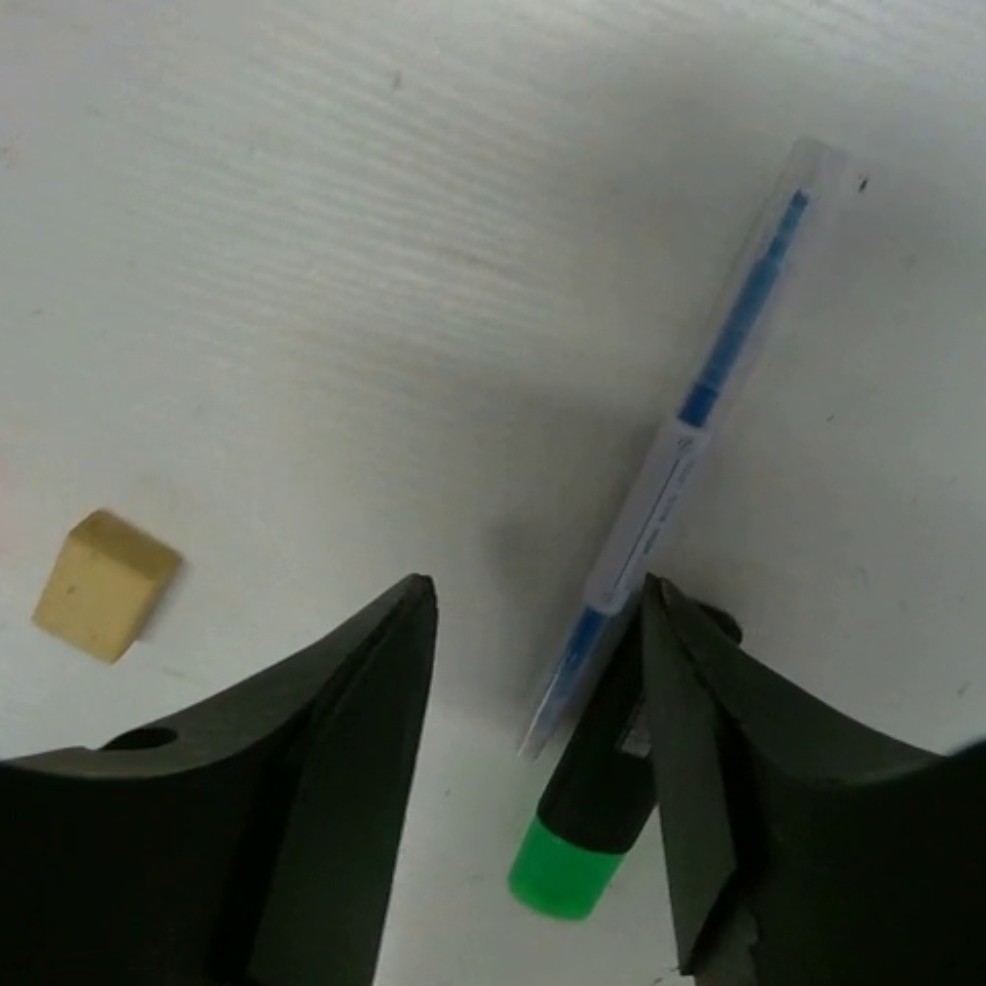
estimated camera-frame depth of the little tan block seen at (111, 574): 0.182 m.
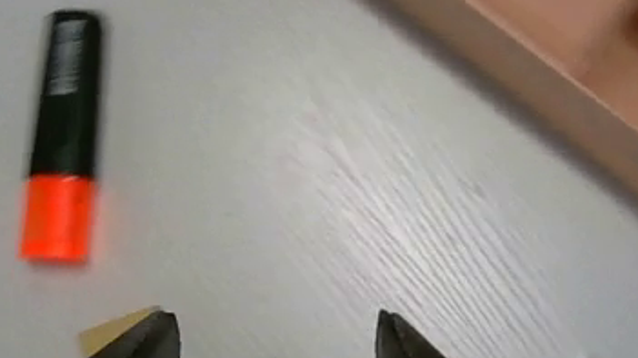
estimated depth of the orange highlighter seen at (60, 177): 0.280 m.
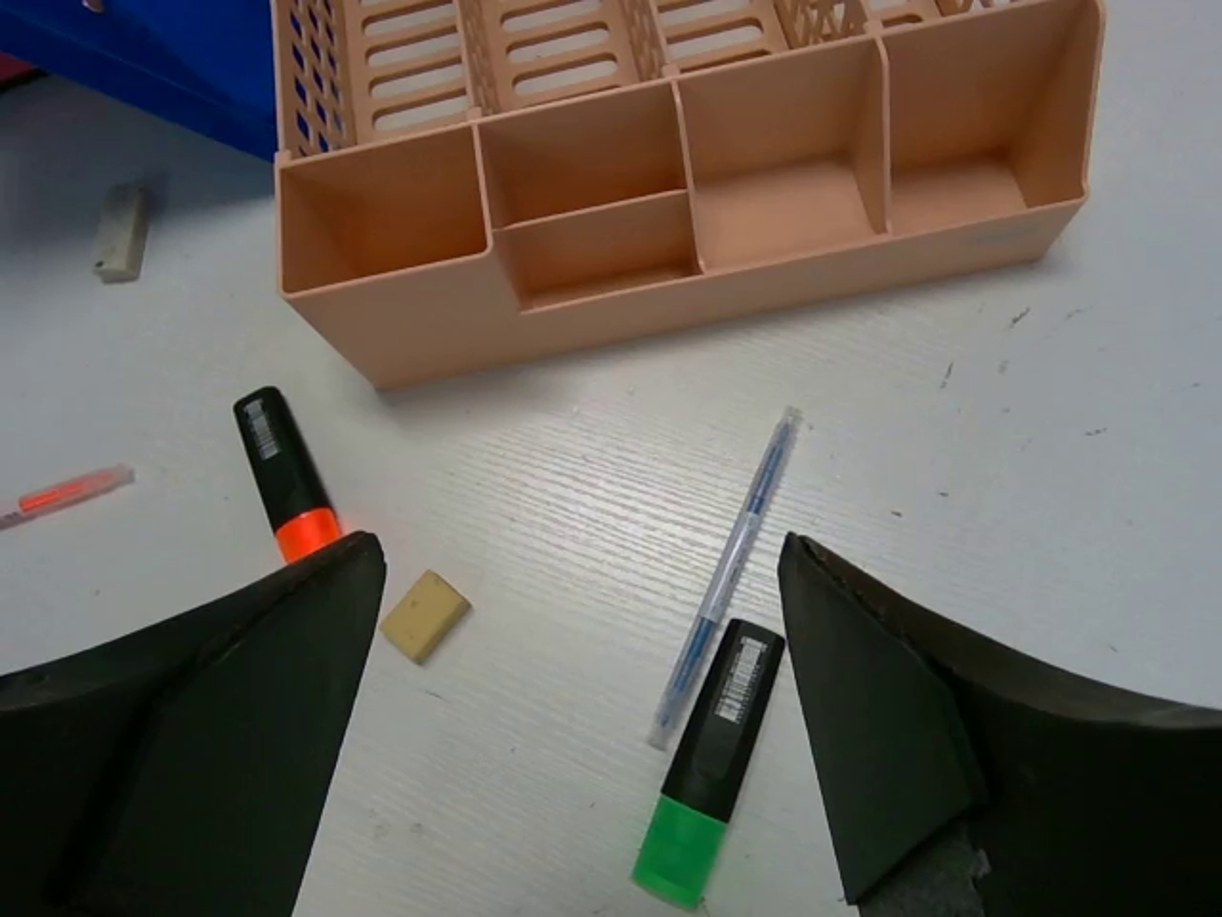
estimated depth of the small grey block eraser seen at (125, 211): 0.401 m.
